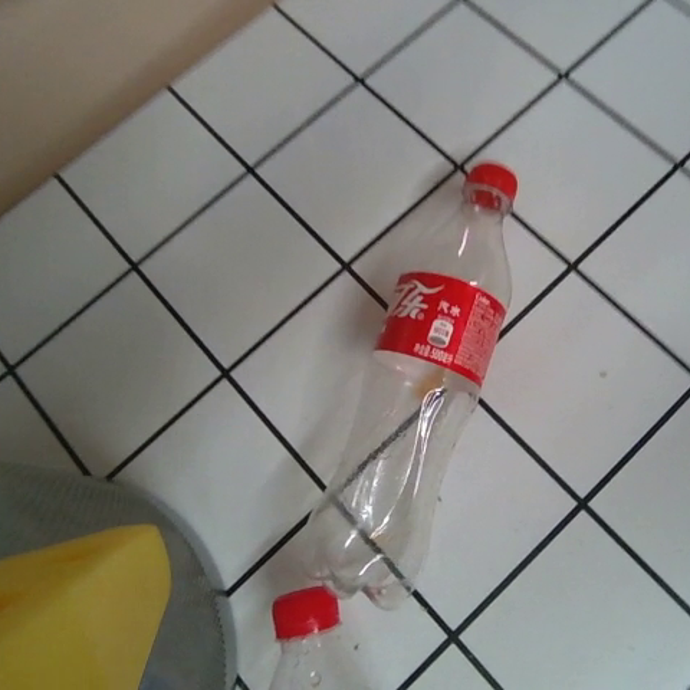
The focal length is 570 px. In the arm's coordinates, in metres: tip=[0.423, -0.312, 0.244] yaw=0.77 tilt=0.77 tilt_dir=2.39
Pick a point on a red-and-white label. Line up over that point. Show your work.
Red-and-white label: at (444, 322)
Where the gripper would land: (449, 537)
Gap right in the picture: about -0.001 m
Gap up in the picture: about 0.101 m
Picture right, in the arm's axes = (cos(yaw), sin(yaw)) = (cos(0.77), sin(0.77)) = (0.718, 0.696)
Picture up, in the arm's axes = (-sin(yaw), cos(yaw)) = (-0.696, 0.718)
Move = gap right * picture right + gap up * picture up = -0.001 * (0.718, 0.696) + 0.101 * (-0.696, 0.718) = (-0.071, 0.072) m
New position = tip + move = (0.423, -0.312) + (-0.071, 0.072) = (0.352, -0.240) m
Distance to move = sqrt((-0.071)^2 + 0.072^2) = 0.101 m
Lined up before the move (within 0.02 m)? 0.101 >= 0.02, so no
